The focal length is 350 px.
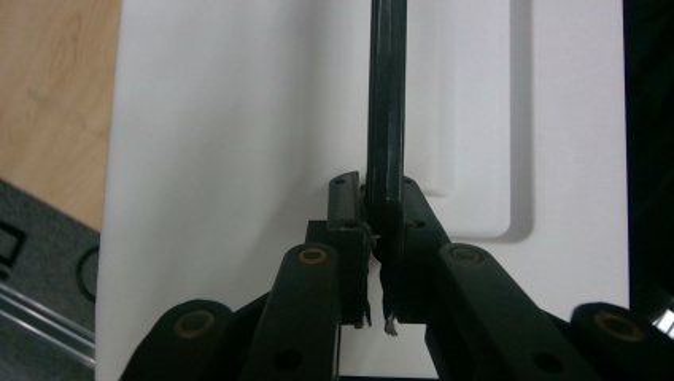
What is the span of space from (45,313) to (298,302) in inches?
47.77

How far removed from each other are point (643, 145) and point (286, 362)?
1.295 ft

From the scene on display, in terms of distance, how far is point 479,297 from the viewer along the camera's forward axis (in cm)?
6.2

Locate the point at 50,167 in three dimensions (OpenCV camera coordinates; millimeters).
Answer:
(-261, -21, 311)

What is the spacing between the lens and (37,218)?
90.2cm

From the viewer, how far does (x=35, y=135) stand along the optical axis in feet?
1.01

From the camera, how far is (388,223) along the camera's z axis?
0.291 ft

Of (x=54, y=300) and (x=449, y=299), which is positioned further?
(x=54, y=300)

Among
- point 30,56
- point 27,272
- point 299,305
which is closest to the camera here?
point 299,305

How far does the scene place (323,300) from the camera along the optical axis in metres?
0.06

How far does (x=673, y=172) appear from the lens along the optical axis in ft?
1.00

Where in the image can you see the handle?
(387, 96)

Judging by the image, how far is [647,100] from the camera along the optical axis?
312 mm

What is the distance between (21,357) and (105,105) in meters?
1.06

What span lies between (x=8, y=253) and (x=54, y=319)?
21.4cm

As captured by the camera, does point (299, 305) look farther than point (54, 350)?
No

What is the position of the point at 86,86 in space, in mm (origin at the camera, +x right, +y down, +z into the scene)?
(-223, -93, 305)

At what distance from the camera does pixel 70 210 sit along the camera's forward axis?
31.6 centimetres
